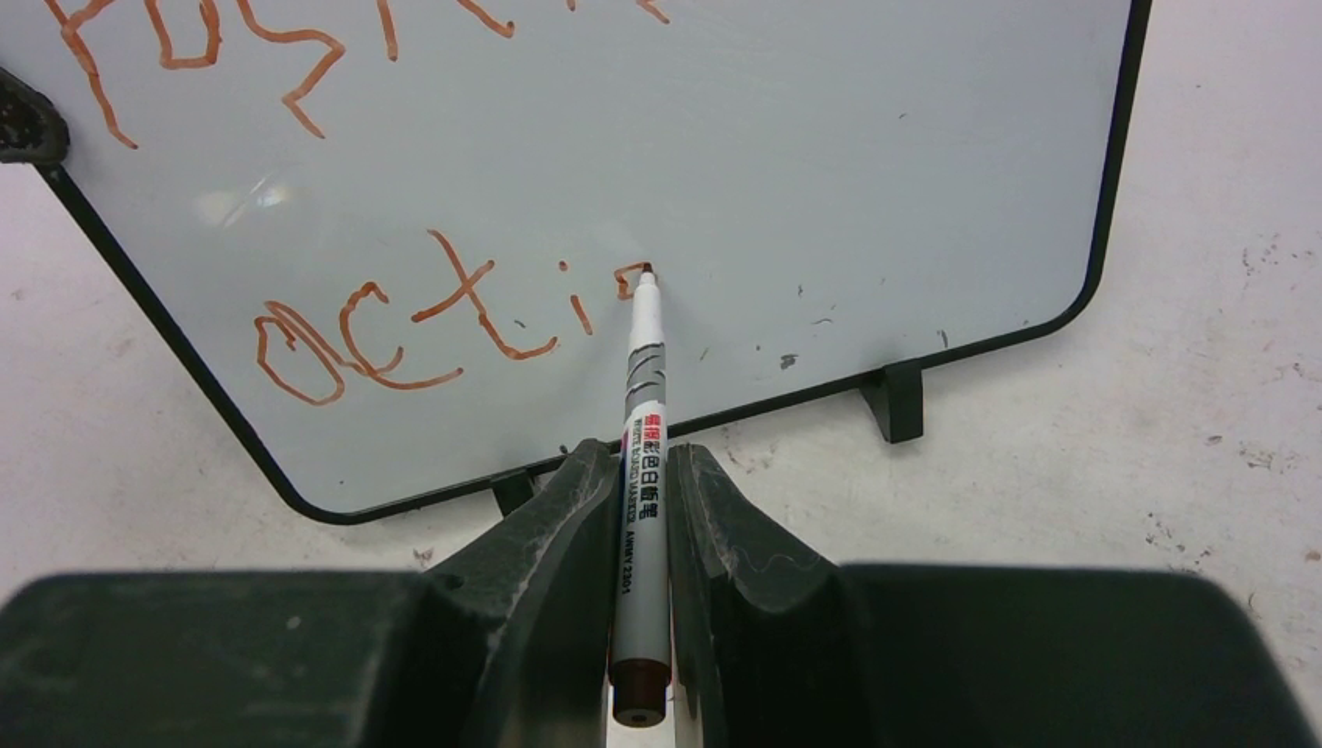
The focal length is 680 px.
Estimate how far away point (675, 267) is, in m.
0.213
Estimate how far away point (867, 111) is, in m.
0.195
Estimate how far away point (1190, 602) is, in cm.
3.2
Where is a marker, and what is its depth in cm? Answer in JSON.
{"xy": [639, 635], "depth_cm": 10.1}
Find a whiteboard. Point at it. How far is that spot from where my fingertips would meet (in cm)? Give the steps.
Where the fingertips would meet: at (642, 456), depth ≈ 14.9 cm
Whiteboard: at (382, 175), depth ≈ 18.1 cm
Ahead = object depth - fingertip depth = 18.1 - 14.9 = 3.2 cm
Right of the fingertips ≈ -7.1 cm
Down from the fingertips ≈ -7.1 cm
Total distance = √(ahead² + right² + down²) = √(3.2² + (-7.1)² + (-7.1)²) = 10.5 cm
